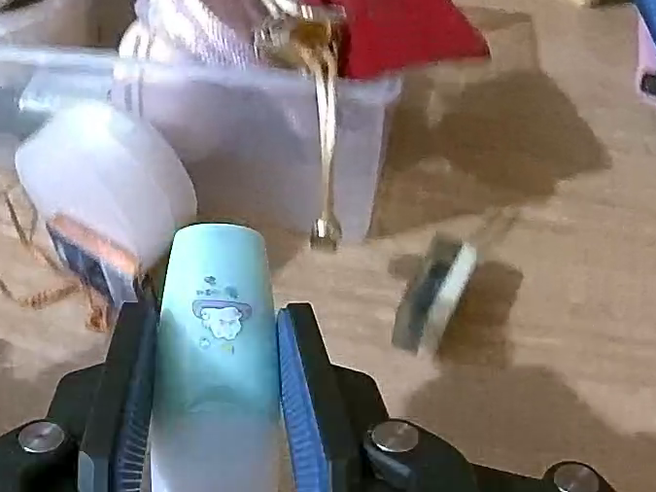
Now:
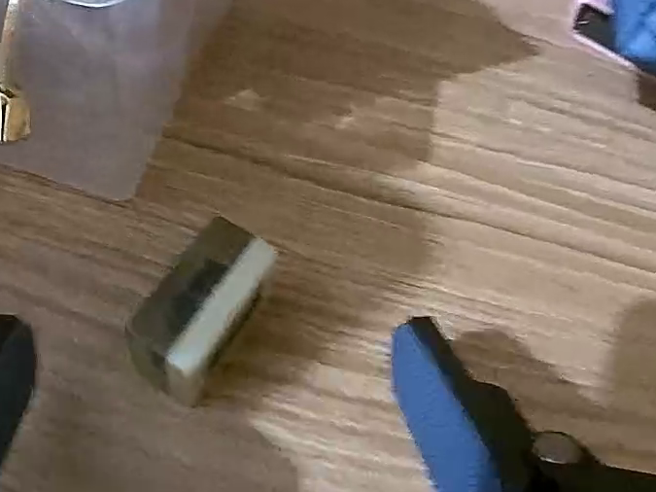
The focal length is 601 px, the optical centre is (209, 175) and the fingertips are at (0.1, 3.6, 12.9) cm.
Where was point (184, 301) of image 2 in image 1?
[431, 285]
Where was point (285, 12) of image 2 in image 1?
[434, 101]
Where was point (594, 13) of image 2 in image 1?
[653, 77]
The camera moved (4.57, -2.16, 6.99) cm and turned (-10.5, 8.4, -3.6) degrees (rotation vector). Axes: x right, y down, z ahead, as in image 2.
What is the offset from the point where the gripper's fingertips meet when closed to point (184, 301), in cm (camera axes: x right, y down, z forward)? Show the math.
Same point in image 1: (431, 285)
Lens distortion: too large to triangulate
Depth by eye: about 11.8 cm
Right of the camera = (x - centre x) * depth / focal length = (184 - 209) * 11.8 / 601 = -0.5 cm
Down from the camera = (y - centre y) * depth / focal length = (301 - 175) * 11.8 / 601 = 2.5 cm
From the fingertips = (right, down, depth) - fingertips = (-0.5, 2.5, 11.8) - (0.1, 3.6, 12.9) = (-0.6, -1.1, -1.1) cm
If I closed now, would that point be between the fingertips? maybe
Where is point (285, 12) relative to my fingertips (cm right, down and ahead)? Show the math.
Same point in image 1: (434, 101)
Lens distortion: too large to triangulate
Depth by eye: about 21.1 cm
Right of the camera: about 2.7 cm
Down from the camera: about -5.9 cm
From the fingertips = (right, down, depth) - fingertips = (2.7, -5.9, 21.1) - (0.1, 3.6, 12.9) = (2.6, -9.5, 8.2) cm
If I closed now, would that point be between the fingertips? no
